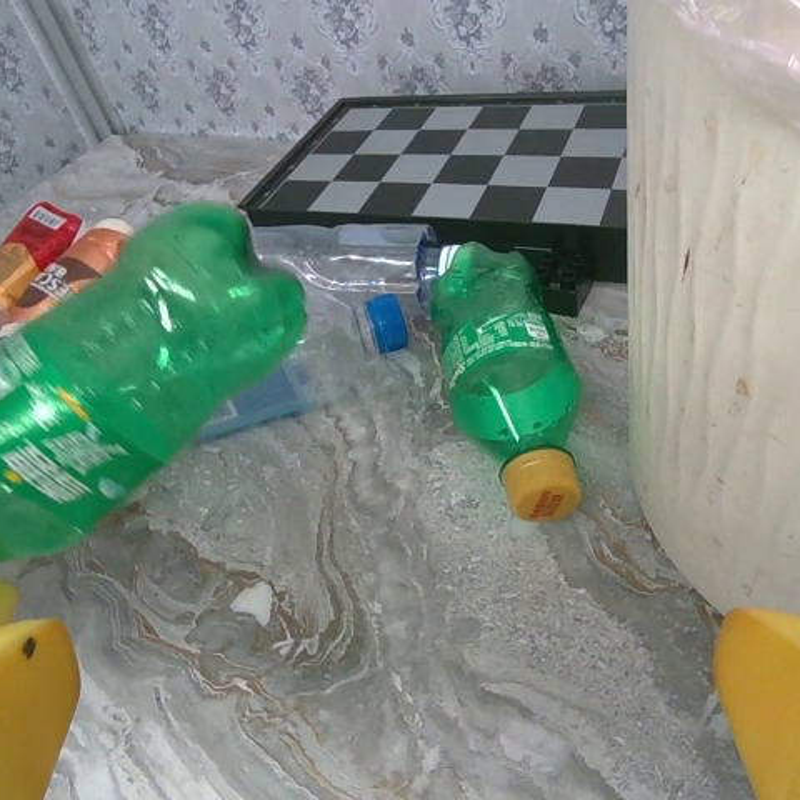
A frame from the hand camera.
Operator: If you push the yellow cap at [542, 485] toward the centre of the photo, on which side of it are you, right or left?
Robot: right
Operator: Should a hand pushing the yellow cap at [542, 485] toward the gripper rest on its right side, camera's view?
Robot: yes
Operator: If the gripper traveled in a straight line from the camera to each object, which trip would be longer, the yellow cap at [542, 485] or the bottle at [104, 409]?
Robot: the yellow cap
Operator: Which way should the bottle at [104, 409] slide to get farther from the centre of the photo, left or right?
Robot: left
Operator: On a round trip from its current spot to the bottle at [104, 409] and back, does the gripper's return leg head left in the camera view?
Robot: no
